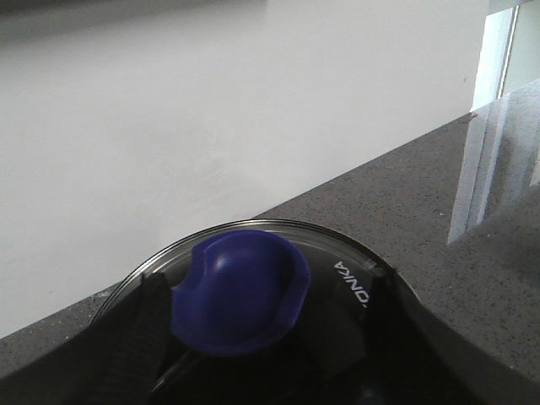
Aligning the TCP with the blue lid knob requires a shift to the left.
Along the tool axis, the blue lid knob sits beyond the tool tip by 45 millimetres.
